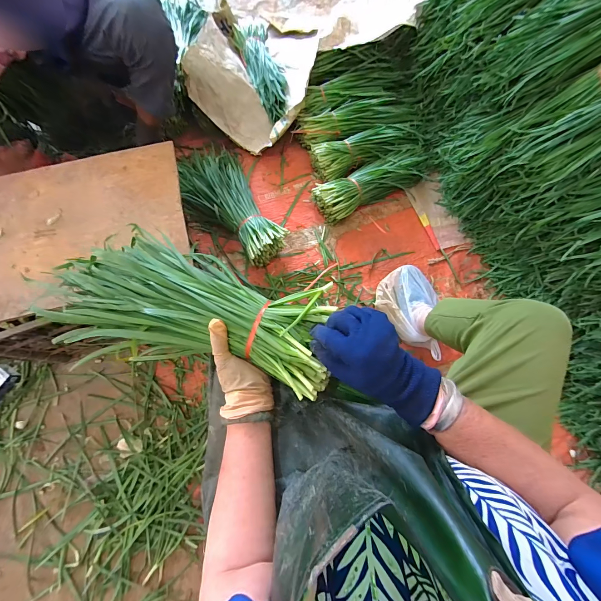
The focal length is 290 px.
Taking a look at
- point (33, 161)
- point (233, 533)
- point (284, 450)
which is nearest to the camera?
point (233, 533)

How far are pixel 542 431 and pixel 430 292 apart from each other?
47.3 cm

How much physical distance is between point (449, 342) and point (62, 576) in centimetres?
103.5

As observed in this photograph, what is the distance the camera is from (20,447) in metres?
0.756

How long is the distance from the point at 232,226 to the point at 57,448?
2.455 ft

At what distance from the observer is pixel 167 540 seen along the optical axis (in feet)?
2.319

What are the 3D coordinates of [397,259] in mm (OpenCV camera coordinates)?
(307, -130, 923)

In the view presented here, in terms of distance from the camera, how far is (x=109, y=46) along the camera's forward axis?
61.6 centimetres

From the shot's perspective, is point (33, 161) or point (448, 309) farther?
point (33, 161)

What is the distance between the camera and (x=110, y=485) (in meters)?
0.730

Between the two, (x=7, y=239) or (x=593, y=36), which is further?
(x=593, y=36)

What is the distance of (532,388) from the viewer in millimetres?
423

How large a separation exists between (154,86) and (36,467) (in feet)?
3.268

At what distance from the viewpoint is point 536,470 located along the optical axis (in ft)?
0.923

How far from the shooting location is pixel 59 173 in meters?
0.634

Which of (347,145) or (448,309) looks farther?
(347,145)

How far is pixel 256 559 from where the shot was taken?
0.295 m

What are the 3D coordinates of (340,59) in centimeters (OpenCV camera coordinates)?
(13.9, -84.1, 101.7)

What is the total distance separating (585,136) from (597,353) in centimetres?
52.9

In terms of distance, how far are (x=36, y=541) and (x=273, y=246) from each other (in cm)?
93.2

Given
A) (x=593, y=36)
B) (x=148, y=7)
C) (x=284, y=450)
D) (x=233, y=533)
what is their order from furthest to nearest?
(x=593, y=36) > (x=148, y=7) > (x=284, y=450) > (x=233, y=533)

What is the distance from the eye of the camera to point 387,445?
0.924 feet

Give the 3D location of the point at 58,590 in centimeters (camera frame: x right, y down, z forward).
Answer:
(-55.5, 66.6, 66.9)
